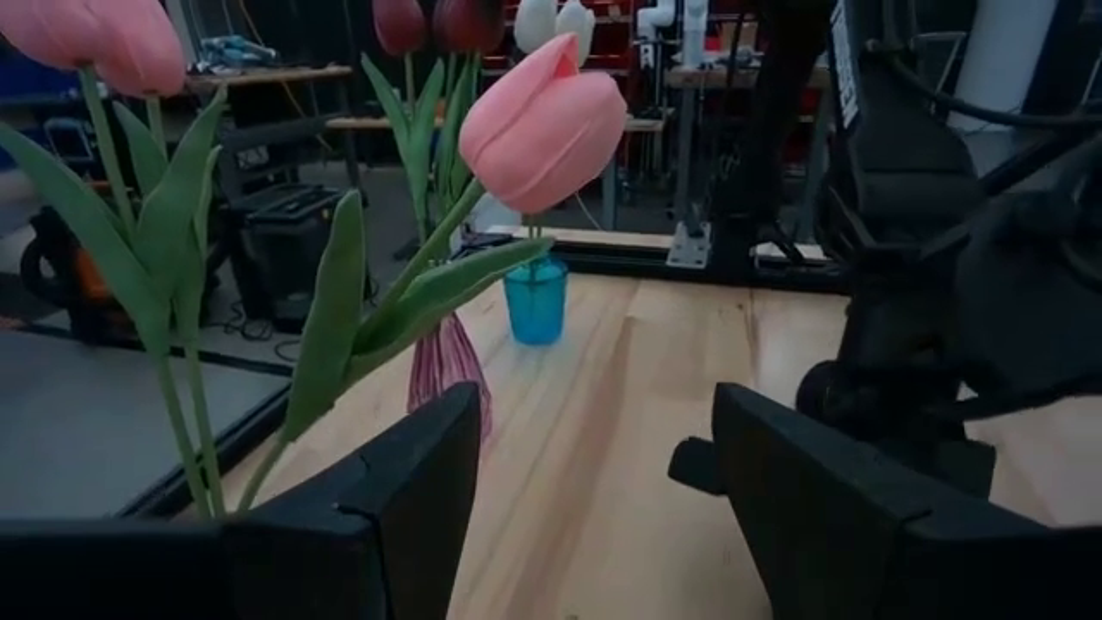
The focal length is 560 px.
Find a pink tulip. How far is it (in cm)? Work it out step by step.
Position in the image: (541, 131)
Edge pixels: (481, 181), (610, 77)
Size in pixels = sqrt((610 - 481)^2 + (181 - 77)^2) = 166 px
Physical size ≈ 4.4 cm
Depth = focal length * physical size / size in pixels = 560 * 4.4 / 166 = 14.8 cm
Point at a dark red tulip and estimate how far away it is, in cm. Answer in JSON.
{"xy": [472, 31], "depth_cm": 31.9}
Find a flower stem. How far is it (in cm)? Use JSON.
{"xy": [90, 85], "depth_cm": 20.7}
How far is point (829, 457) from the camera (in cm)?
7.4
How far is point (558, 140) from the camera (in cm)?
14.4
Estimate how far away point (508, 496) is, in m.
0.39
